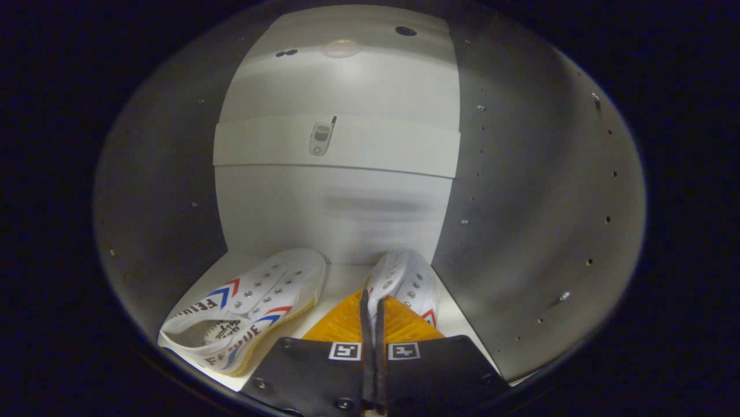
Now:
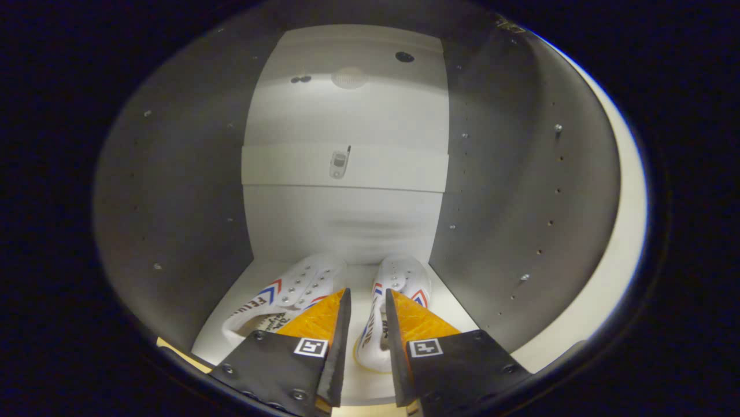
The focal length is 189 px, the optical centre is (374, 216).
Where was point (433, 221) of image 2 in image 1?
[438, 213]
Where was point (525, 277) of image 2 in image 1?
[564, 296]
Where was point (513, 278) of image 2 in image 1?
[546, 295]
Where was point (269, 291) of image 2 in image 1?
[222, 292]
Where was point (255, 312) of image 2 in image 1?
[203, 316]
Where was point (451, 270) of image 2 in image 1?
[459, 276]
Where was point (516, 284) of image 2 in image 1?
[549, 303]
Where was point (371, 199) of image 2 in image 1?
[360, 182]
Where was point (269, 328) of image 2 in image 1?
[222, 335]
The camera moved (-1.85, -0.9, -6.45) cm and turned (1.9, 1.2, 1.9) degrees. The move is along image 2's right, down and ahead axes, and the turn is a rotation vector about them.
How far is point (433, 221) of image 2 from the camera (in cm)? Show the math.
In image 1: (438, 213)
Lens distortion: small
Without the rotation = (438, 213) rotated by (-1.9, -1.2, -1.9) degrees = (434, 217)
Disparity in y = 217 − 221 = -4 px, too small to triangulate
Depth by eye ≈ 32.3 cm
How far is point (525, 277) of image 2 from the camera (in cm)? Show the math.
In image 1: (564, 296)
Lens distortion: too large to triangulate
Depth by eye ≈ 12.5 cm
